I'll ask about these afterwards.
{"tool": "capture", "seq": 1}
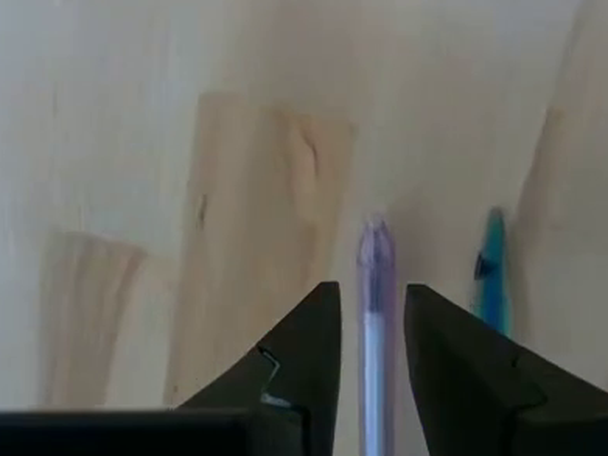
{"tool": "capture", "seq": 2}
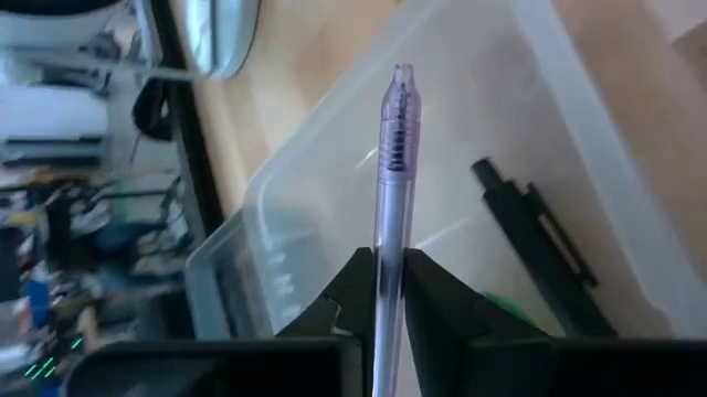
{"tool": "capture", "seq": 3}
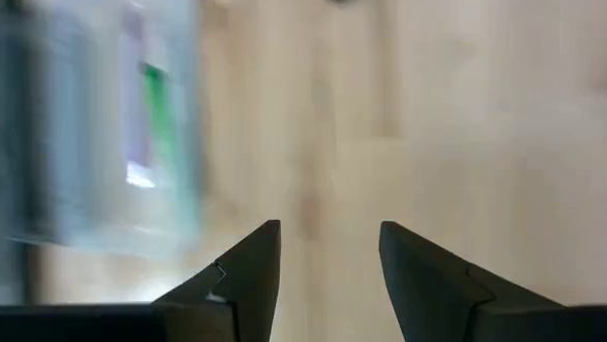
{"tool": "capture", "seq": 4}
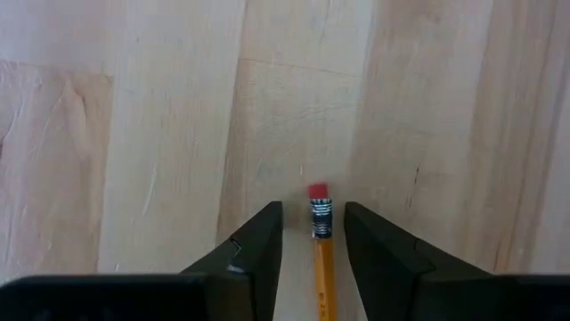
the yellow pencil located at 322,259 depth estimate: 0.108m.
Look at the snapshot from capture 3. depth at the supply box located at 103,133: 0.301m.
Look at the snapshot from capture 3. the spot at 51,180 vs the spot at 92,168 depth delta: 0.062m.
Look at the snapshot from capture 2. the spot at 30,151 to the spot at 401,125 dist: 4.809m.
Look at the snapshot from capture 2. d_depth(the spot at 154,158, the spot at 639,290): 3.058m.
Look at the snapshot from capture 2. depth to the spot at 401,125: 0.083m.
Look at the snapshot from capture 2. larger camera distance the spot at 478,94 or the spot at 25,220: The spot at 25,220.
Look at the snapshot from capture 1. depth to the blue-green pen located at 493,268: 0.137m.
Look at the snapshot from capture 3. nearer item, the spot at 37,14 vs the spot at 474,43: The spot at 474,43.
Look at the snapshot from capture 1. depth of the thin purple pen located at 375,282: 0.142m.
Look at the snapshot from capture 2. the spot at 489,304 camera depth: 0.070m.
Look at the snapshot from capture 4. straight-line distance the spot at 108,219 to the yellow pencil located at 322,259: 0.084m.
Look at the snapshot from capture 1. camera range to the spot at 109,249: 0.156m.
